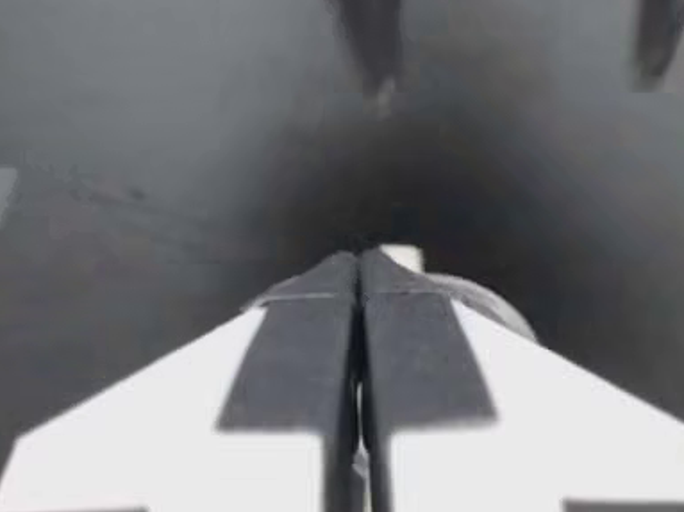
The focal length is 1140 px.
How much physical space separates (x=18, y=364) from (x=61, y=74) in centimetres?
8.5

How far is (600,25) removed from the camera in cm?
30.5

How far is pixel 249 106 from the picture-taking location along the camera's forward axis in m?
0.295

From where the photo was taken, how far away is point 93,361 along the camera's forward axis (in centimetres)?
25.9

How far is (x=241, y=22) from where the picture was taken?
1.018 ft

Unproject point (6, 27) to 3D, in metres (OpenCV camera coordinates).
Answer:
(-0.092, -0.063, 0.313)

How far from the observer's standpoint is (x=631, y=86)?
0.964ft

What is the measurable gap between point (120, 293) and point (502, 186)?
0.095m

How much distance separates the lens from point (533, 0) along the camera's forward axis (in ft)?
1.018

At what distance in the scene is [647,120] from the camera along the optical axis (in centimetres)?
28.8

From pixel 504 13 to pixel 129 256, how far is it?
121mm

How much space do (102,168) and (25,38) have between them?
0.051 meters

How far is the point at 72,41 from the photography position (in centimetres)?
30.9

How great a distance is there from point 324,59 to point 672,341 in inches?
4.58

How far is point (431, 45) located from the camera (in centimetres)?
30.3

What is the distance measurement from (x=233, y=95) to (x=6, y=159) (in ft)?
0.195

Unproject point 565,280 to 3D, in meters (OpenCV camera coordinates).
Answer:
(0.052, 0.006, 0.265)

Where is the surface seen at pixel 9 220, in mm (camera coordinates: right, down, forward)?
(-81, -9, 280)
